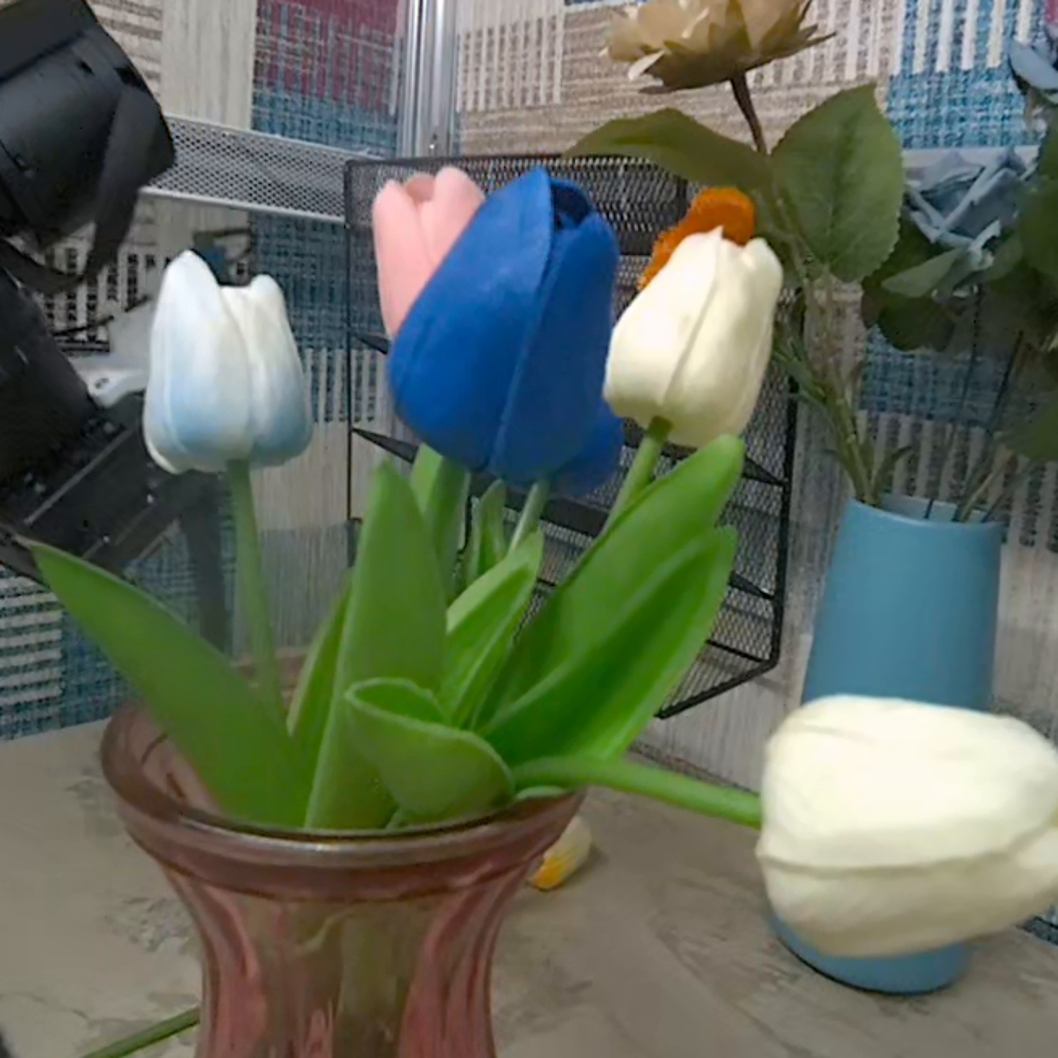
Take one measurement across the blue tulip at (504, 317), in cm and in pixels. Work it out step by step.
Actual span: about 2.9 cm
Opposite edges: (429, 280), (604, 368)
Span in the image = sqrt((604 - 429)^2 + (368 - 280)^2) = 196 px
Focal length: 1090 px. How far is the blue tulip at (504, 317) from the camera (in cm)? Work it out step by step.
Depth = focal length * actual span / span in the image = 1090 * 2.9 / 196 = 16.1 cm
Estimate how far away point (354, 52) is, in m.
0.91
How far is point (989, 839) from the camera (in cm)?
13.7
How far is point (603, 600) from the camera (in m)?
0.20
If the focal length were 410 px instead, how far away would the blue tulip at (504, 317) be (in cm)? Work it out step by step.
Depth = focal length * actual span / span in the image = 410 * 2.9 / 196 = 6.1 cm
